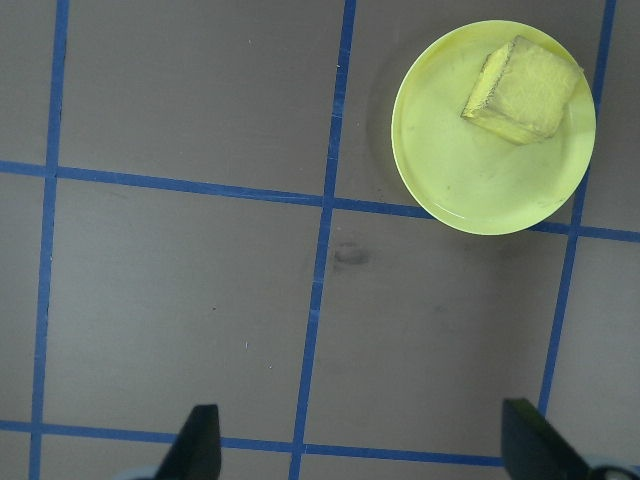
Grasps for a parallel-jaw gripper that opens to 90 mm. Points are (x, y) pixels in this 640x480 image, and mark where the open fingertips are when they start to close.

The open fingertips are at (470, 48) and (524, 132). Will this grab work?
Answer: No

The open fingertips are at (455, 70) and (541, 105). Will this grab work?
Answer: No

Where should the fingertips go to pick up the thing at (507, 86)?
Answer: [[490, 136], [508, 39]]

